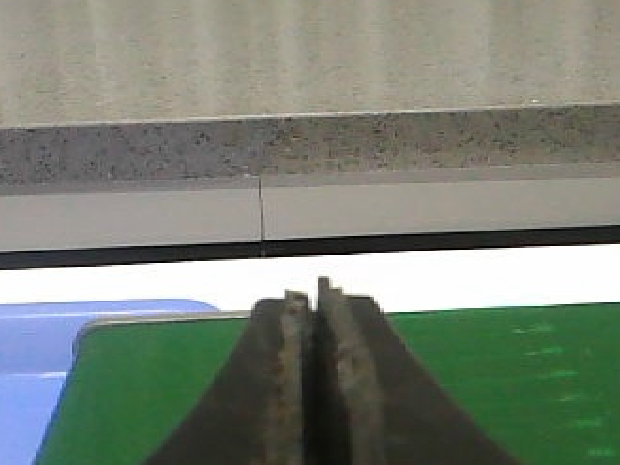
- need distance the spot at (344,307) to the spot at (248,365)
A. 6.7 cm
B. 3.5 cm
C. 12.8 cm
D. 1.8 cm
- D.
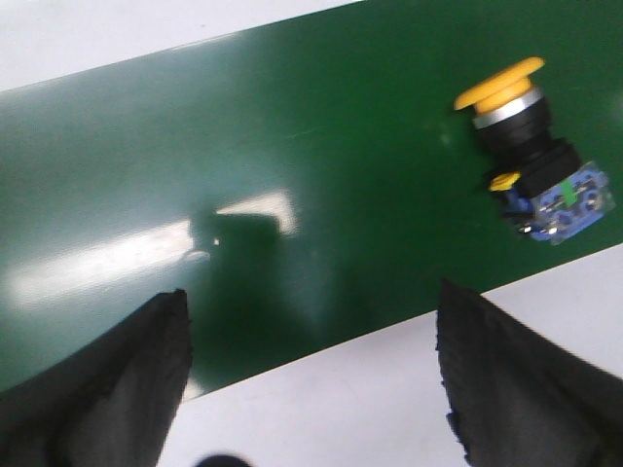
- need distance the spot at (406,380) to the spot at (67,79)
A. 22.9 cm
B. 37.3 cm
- A.
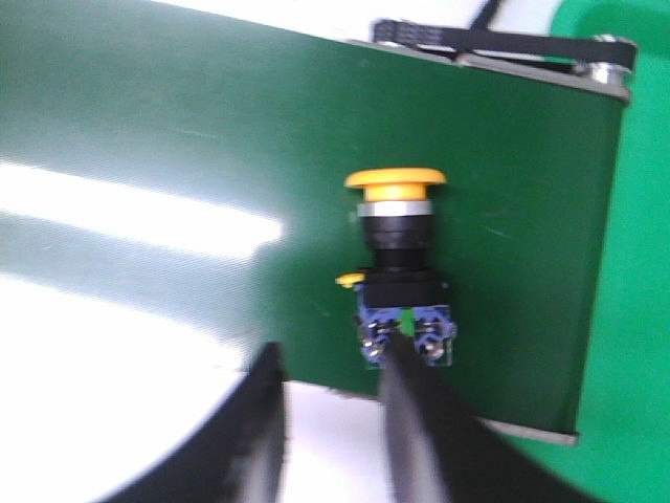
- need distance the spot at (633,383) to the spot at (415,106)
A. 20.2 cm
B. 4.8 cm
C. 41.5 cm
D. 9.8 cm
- A.
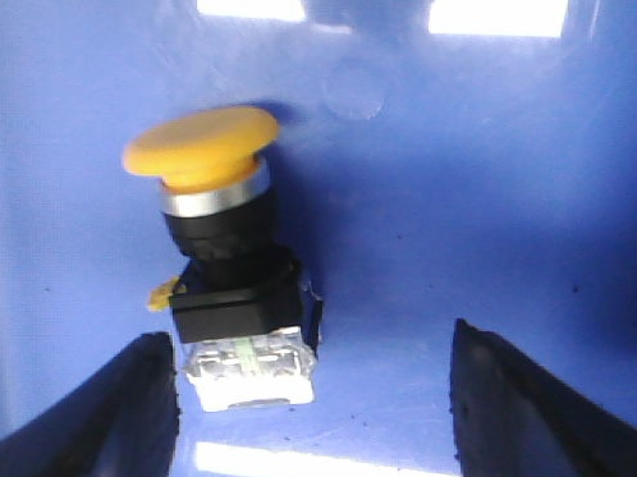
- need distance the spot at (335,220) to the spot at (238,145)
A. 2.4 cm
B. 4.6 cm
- B.
